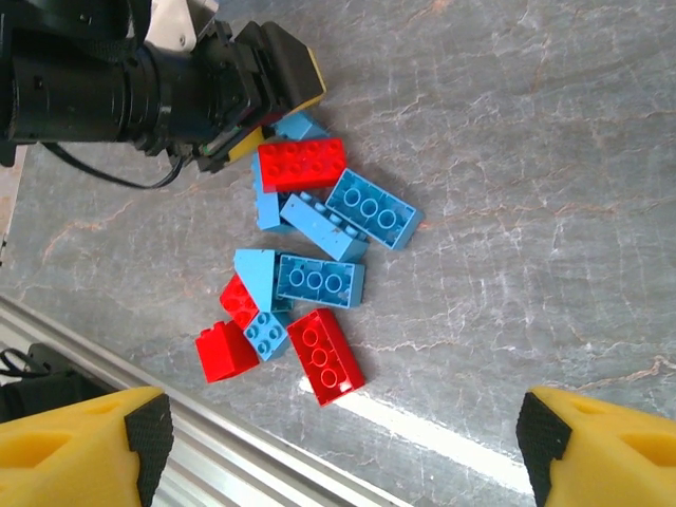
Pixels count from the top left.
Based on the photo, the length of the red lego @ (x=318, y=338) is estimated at 2.5 inches.
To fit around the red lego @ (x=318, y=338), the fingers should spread 1.5 inches.
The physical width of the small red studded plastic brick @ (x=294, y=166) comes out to 1.4 inches.
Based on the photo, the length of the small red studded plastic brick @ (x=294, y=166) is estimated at 2.5 inches.
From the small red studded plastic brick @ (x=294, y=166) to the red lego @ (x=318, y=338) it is 5.0 inches.
